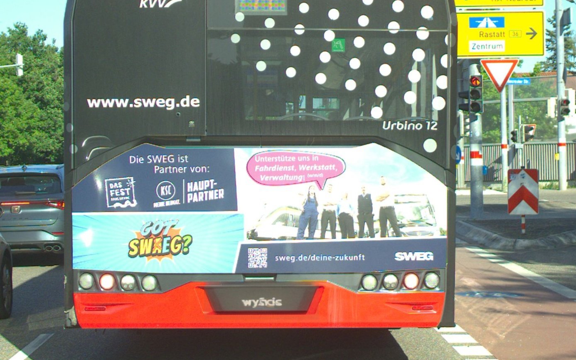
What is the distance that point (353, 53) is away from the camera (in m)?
9.07

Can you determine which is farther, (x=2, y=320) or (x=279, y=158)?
(x=2, y=320)

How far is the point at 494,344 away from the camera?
11.5 meters

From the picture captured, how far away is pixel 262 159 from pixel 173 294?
102 centimetres

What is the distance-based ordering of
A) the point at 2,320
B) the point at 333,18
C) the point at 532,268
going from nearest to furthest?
1. the point at 333,18
2. the point at 2,320
3. the point at 532,268

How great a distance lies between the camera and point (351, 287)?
9.06 meters

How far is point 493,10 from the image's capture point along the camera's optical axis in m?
30.7

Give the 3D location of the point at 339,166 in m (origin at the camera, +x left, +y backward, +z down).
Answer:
(-0.33, -9.08, -0.08)

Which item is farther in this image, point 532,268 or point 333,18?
point 532,268

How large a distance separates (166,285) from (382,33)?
210 cm

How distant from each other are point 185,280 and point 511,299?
22.2 ft

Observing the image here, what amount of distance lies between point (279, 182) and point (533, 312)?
5218 mm

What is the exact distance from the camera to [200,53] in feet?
29.5

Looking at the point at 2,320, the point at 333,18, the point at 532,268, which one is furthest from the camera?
the point at 532,268

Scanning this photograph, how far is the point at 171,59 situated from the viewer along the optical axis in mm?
9058

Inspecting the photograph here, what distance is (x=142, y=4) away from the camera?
901cm

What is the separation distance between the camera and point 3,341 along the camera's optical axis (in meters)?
11.9

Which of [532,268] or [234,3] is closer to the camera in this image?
[234,3]

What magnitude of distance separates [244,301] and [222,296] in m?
0.18

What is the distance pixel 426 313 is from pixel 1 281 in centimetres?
494

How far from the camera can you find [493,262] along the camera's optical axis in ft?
64.8

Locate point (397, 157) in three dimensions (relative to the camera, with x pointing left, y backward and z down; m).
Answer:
(-0.70, -9.12, -0.14)

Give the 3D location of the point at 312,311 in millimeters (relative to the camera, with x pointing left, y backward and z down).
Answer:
(-156, -9062, 833)
